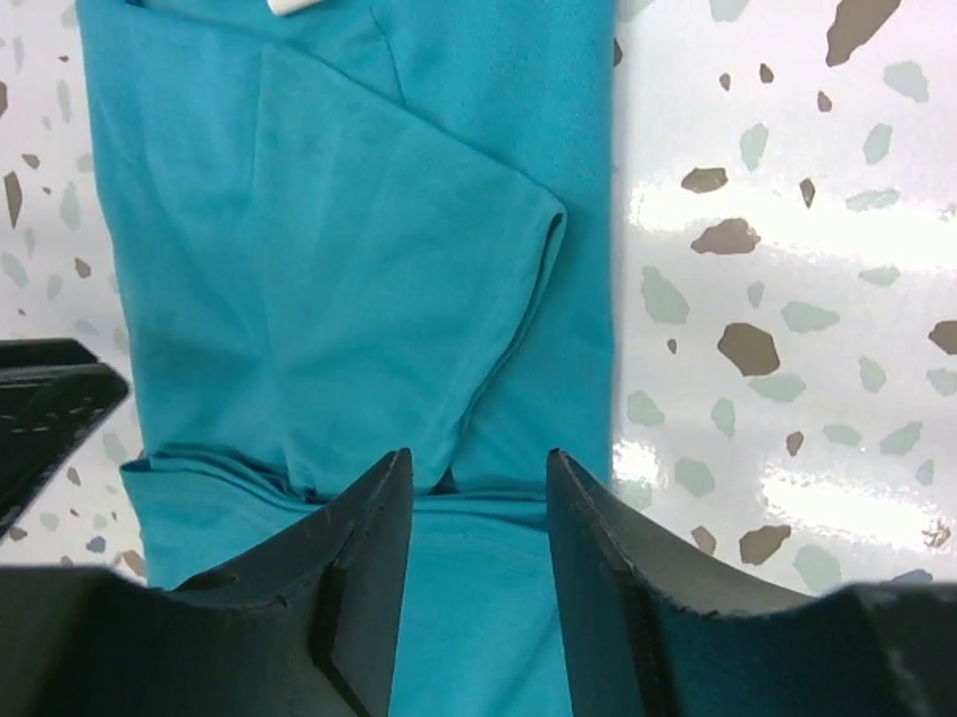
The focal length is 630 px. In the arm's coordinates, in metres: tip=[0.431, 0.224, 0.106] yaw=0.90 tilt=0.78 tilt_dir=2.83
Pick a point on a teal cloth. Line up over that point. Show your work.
Teal cloth: at (352, 190)
Going straight down, the gripper lands at: (557, 402)
Offset right in the picture ~ -0.082 m
Offset up in the picture ~ 0.079 m
Picture right, in the arm's axes = (cos(yaw), sin(yaw)) = (cos(0.90), sin(0.90)) = (0.622, 0.783)
Picture up, in the arm's axes = (-sin(yaw), cos(yaw)) = (-0.783, 0.622)
Move = offset right * picture right + offset up * picture up = -0.082 * (0.622, 0.783) + 0.079 * (-0.783, 0.622) = (-0.113, -0.015) m
Goal = tip + move = (0.431, 0.224) + (-0.113, -0.015) = (0.318, 0.209) m
Length of the move = sqrt((-0.113)**2 + (-0.015)**2) = 0.114 m
Lined up before the move (within 0.02 m)? 0.114 >= 0.02, so no
